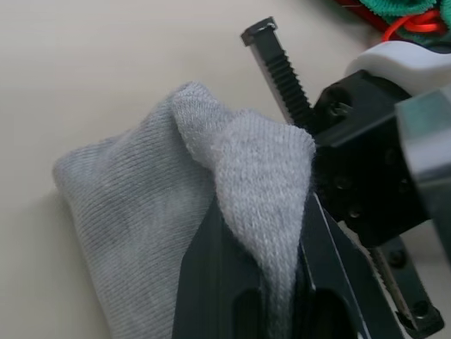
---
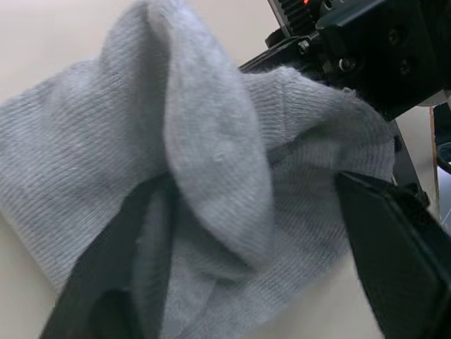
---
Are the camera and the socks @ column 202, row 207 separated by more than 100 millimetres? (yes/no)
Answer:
No.
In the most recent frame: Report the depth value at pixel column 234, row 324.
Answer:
93 millimetres.
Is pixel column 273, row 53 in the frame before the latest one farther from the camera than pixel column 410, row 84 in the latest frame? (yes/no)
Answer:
Yes.
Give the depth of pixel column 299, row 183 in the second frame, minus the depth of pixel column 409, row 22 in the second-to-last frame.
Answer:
-142 millimetres.
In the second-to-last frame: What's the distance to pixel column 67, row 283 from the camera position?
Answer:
104 millimetres.
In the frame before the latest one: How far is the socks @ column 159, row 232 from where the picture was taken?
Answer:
98 millimetres.
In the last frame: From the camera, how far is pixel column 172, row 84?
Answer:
78 millimetres.
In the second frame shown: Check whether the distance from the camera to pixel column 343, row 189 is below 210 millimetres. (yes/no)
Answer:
Yes.
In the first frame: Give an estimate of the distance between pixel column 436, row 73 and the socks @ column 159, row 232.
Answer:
90 millimetres.
